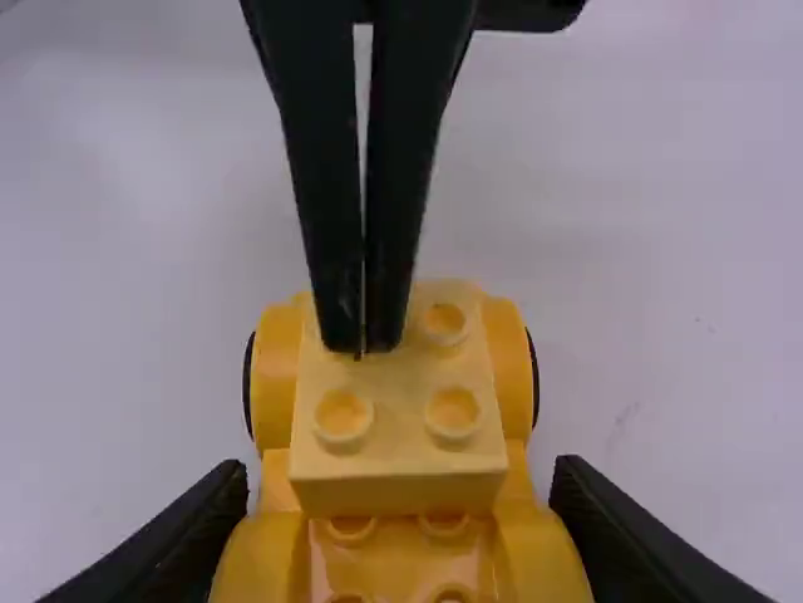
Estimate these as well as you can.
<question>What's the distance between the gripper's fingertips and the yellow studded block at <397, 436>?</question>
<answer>25 mm</answer>
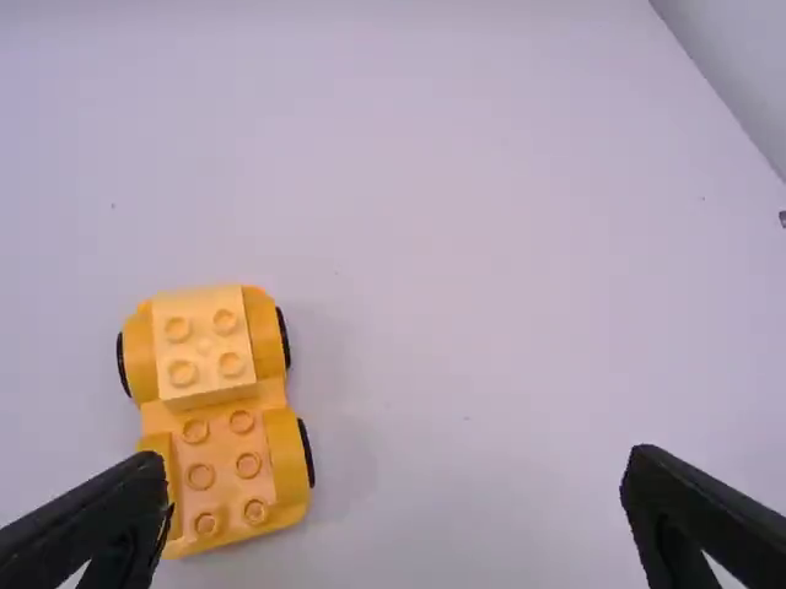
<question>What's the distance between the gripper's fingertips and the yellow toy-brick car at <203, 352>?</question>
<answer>99 mm</answer>
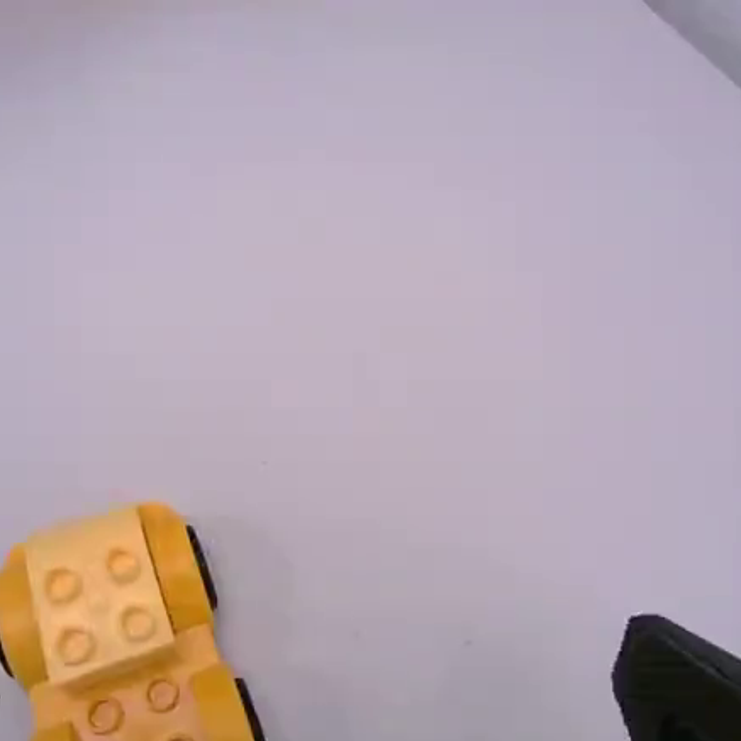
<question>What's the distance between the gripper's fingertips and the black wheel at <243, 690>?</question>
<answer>97 mm</answer>
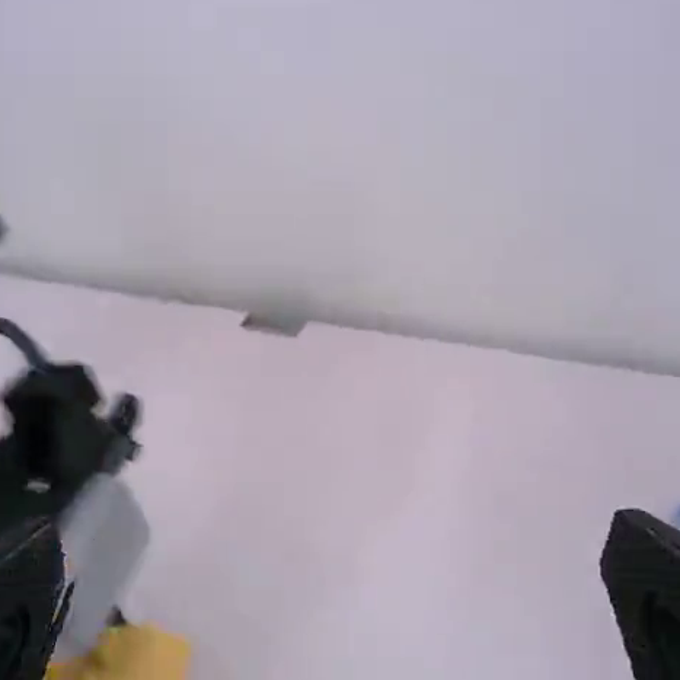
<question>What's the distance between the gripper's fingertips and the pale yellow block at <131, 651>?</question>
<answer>163 mm</answer>
